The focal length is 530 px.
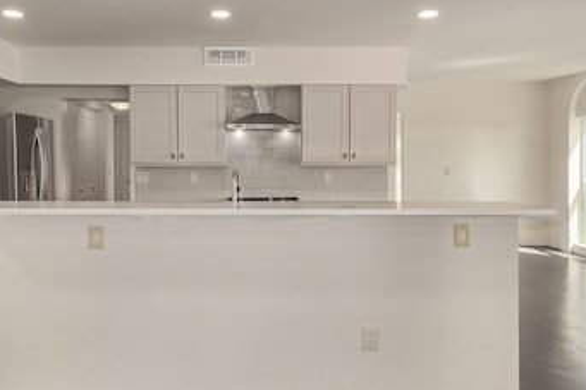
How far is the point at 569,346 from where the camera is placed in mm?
3957

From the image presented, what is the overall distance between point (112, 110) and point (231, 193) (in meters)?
2.01

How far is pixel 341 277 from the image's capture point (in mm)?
2933

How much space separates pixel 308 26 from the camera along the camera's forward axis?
451 centimetres

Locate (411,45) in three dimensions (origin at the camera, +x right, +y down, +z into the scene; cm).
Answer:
(118, -152, 537)

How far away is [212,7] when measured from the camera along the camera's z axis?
3830 millimetres

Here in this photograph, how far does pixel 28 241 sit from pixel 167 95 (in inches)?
113

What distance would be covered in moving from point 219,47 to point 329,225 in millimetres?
3058

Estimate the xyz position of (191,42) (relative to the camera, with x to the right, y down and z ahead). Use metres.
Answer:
(-1.01, -1.52, 5.06)

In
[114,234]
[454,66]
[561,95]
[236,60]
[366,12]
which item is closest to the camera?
[114,234]

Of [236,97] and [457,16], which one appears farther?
[236,97]

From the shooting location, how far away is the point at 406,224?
291 cm

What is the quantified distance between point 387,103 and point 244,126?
59.2 inches

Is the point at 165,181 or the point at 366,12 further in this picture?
the point at 165,181

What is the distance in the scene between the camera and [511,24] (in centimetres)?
458

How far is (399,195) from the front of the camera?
8076 millimetres

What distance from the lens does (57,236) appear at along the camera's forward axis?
2.79 m

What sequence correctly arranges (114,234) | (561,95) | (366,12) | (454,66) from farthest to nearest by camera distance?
(561,95)
(454,66)
(366,12)
(114,234)

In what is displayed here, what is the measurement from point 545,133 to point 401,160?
217 centimetres

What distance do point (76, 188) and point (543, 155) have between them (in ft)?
21.8

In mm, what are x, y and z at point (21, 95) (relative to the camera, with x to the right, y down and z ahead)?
(-2971, -1090, 5470)

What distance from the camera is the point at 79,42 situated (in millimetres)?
4923

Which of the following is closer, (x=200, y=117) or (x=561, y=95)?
(x=200, y=117)
